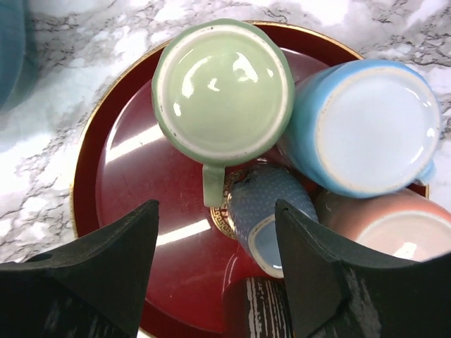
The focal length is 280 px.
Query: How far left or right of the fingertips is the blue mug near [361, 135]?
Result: 3.2 inches right
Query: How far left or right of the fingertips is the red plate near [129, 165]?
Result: 3.2 inches left
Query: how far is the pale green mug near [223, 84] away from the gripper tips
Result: approximately 2.6 inches
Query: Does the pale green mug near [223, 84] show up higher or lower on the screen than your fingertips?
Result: higher
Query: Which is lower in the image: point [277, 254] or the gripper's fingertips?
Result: point [277, 254]
